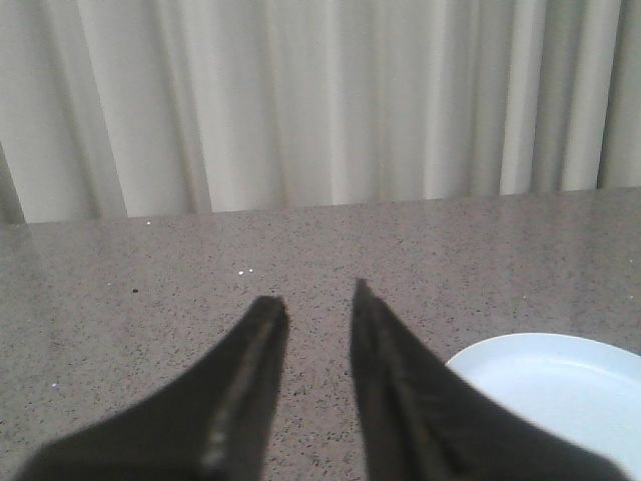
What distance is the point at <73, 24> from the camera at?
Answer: 63.9cm.
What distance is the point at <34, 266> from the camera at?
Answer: 61.5cm.
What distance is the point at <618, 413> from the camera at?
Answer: 34.1cm.
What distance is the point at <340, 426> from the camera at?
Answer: 34.7cm.
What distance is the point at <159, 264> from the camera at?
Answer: 59.3cm.
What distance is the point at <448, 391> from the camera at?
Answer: 7.9cm.
